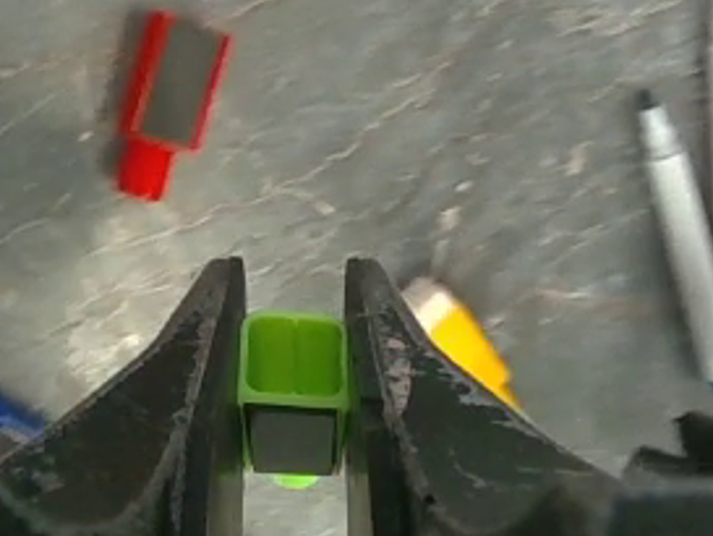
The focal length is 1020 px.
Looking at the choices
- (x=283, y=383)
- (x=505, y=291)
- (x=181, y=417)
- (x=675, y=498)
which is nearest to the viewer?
(x=675, y=498)

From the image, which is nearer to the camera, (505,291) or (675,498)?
(675,498)

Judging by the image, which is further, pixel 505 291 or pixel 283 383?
pixel 505 291

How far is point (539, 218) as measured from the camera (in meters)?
0.240

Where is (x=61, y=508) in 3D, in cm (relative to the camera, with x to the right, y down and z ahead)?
(-2.0, 1.6, 6.9)

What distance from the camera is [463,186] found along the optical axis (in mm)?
227

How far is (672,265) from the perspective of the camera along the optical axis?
26.3 cm

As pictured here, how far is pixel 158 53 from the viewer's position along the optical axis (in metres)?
0.174

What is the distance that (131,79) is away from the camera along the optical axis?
0.184 m

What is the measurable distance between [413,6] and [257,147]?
0.148 ft

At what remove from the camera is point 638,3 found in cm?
23.8

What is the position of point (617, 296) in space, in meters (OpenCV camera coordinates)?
(0.064, 0.007, 0.258)

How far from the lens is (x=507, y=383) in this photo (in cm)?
24.7

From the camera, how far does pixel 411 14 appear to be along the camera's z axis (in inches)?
8.26

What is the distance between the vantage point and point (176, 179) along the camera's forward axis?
0.195 metres

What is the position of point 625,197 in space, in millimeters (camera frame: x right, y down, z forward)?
(65, -18, 251)

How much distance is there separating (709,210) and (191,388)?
201mm

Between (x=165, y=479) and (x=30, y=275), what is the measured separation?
11.9 centimetres

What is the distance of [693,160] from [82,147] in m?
0.155

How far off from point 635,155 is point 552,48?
38 mm

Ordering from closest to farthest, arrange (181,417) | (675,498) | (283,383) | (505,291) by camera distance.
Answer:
(675,498), (181,417), (283,383), (505,291)

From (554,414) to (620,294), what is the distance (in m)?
0.034
